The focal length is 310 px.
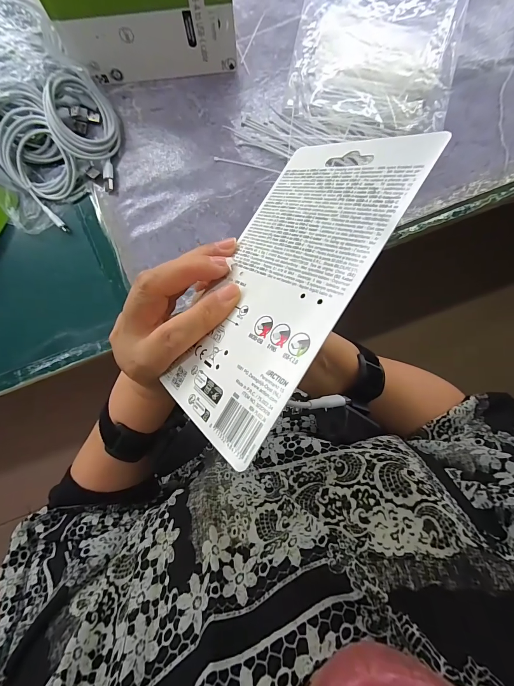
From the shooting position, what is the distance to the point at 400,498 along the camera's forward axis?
0.212m

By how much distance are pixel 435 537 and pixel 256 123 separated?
44.9 cm

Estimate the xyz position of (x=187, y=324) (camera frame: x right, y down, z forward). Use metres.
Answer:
(-0.039, -0.010, 0.172)

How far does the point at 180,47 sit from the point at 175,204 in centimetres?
17.1

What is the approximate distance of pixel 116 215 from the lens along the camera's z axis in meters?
0.387

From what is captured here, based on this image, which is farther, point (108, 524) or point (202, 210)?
point (202, 210)

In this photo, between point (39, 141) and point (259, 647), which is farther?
point (39, 141)

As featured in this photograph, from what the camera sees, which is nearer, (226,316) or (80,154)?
(226,316)

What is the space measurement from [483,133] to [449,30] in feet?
0.400

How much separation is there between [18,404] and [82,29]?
1.534 m

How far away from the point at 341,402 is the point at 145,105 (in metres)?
0.426

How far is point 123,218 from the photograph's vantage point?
1.264 feet

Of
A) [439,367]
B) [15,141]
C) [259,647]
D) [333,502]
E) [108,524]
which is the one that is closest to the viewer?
[259,647]

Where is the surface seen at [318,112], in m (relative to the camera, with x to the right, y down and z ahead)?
(0.074, -0.278, 0.376)

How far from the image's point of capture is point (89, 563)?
0.244 meters

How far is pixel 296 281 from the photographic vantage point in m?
0.161

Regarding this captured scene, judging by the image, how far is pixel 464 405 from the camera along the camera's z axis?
0.308 m

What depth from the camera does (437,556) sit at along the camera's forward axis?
0.184 meters

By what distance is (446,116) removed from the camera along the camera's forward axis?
0.371 metres

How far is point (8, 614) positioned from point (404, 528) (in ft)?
1.045

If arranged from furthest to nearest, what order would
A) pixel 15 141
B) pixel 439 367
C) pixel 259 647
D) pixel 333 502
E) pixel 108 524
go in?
pixel 439 367, pixel 15 141, pixel 108 524, pixel 333 502, pixel 259 647

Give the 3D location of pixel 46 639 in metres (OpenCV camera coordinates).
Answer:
(-0.140, 0.196, 0.206)

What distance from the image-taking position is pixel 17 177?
371mm
